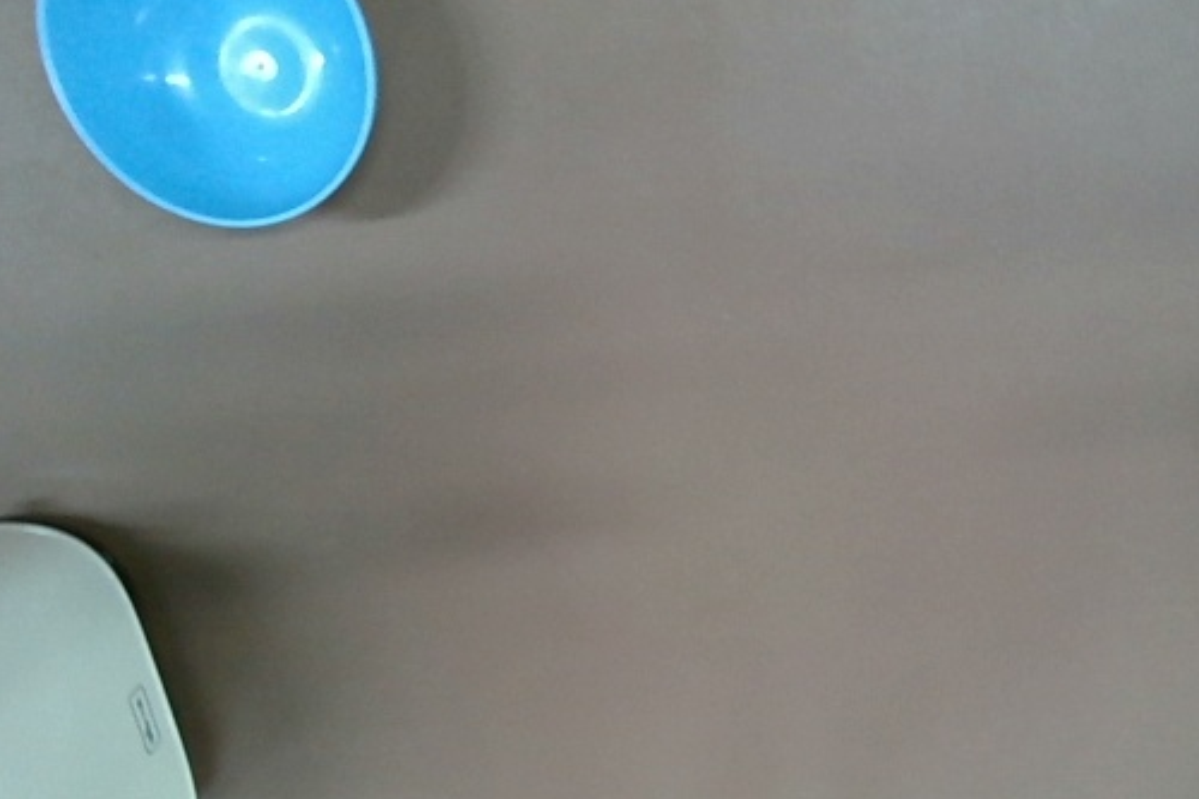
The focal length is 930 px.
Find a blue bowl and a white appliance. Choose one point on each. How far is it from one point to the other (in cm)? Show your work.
Blue bowl: pixel (207, 51), depth: about 42.2 cm
White appliance: pixel (68, 783), depth: about 46.3 cm
Offset across the image: about 36.0 cm
Depth offset = 46.3 - 42.2 = 4.1 cm
Total distance = sqrt(offset across the image^2 + depth offset^2) = sqrt(36.0^2 + 4.1^2) = 36.2 cm
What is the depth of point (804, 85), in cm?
45.3
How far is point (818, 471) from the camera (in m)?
0.530
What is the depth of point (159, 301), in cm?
47.6
